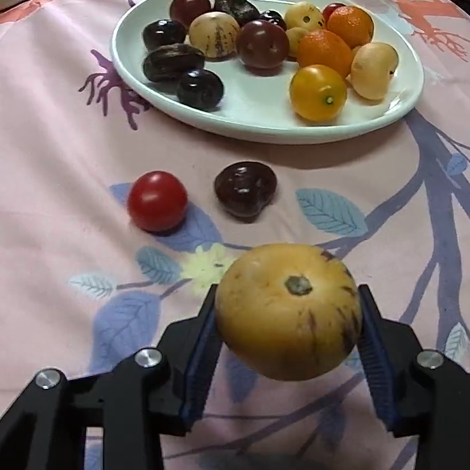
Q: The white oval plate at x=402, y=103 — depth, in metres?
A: 0.230m
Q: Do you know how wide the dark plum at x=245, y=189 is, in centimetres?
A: 3.0cm
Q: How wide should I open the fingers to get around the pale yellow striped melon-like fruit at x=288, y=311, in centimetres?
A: 4.3cm
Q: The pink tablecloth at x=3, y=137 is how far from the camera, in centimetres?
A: 19.0cm
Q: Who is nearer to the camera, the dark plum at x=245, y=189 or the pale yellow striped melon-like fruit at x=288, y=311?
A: the pale yellow striped melon-like fruit
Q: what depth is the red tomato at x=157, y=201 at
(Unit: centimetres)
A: 16.0cm
